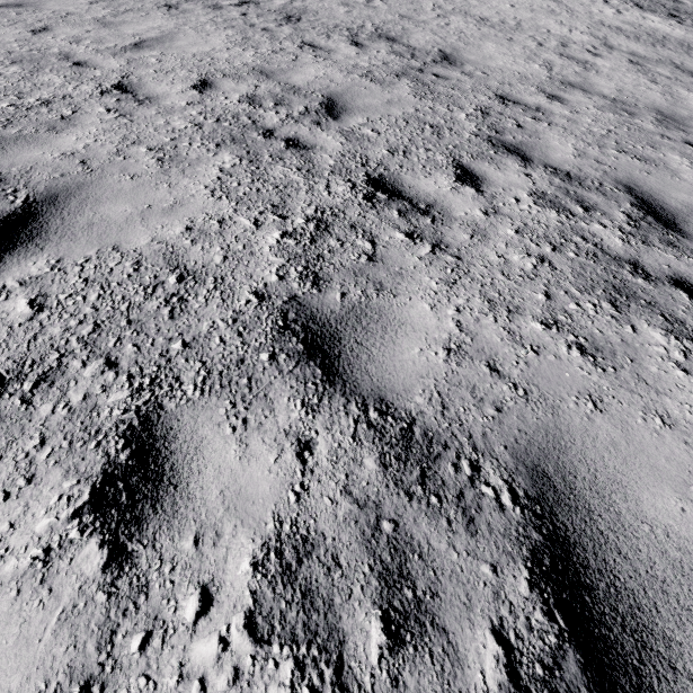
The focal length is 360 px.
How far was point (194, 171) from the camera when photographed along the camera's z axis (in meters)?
3.55

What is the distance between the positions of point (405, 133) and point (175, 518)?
16.0ft

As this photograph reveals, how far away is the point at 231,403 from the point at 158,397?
1.25 feet

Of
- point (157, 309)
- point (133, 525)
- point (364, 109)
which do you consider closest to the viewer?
point (133, 525)

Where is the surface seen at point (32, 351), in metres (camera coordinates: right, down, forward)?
(-1.74, 0.03, 2.00)

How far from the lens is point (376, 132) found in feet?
15.1

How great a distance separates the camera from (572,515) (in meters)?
1.64

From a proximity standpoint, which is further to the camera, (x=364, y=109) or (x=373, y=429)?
(x=364, y=109)

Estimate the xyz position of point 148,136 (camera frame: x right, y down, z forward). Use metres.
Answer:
(-2.18, -2.30, 3.99)

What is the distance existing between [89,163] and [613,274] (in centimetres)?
483

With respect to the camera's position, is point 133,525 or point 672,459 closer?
point 133,525

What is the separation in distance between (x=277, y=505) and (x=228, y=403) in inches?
23.5

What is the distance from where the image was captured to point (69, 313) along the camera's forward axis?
221 cm

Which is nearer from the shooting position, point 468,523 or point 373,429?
point 468,523

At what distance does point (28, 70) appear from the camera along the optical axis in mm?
5130

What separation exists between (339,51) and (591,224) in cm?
634

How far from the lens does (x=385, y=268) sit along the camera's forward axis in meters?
2.77

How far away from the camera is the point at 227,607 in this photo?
1.32 m

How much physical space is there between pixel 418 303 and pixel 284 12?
10.5 m

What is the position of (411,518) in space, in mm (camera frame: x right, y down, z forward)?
(289, 759, 1577)

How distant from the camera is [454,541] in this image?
153 cm

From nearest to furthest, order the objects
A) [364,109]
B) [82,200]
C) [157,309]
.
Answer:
[157,309], [82,200], [364,109]

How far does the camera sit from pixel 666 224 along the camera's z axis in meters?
3.62
